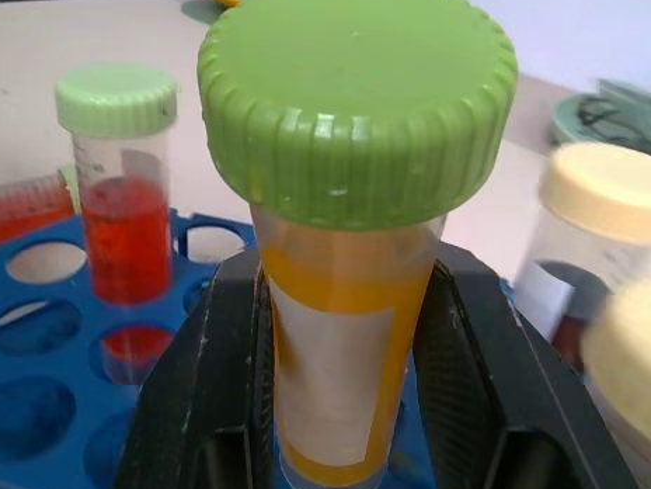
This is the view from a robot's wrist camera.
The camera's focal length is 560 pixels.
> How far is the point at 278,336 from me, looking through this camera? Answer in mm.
84 mm
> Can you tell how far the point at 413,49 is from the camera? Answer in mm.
62 mm
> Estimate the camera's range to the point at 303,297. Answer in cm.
7.2 cm
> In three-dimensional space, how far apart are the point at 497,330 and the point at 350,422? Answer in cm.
3.5 cm
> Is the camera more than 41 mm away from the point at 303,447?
yes
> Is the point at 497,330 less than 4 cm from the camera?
no
